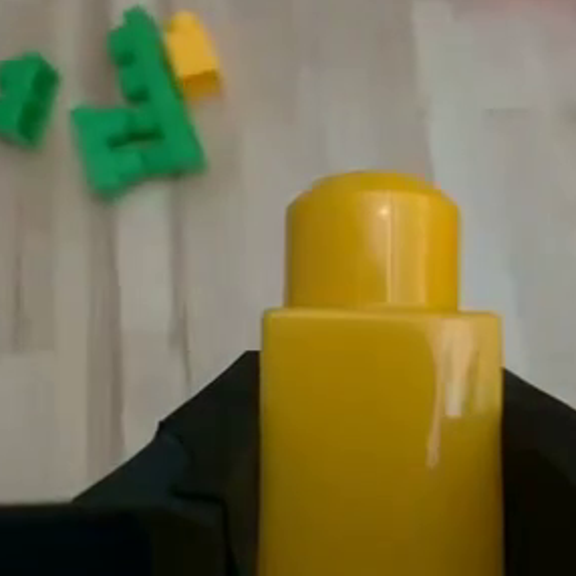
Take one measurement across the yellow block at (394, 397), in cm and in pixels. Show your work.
Real span ≈ 3.0 cm
Opposite edges: (260, 395), (501, 399)
Apparent span = √((501 − 260)² + (399 − 395)²) = 241 px
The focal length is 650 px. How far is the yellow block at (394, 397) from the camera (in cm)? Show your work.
Distance = focal length × real span / apparent span = 650 × 3.0 / 241 = 8.1 cm
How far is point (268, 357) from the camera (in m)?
0.083
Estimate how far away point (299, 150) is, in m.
0.493
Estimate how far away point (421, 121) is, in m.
0.497
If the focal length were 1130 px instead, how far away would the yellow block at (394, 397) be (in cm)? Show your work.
Distance = focal length × real span / apparent span = 1130 × 3.0 / 241 = 14.1 cm
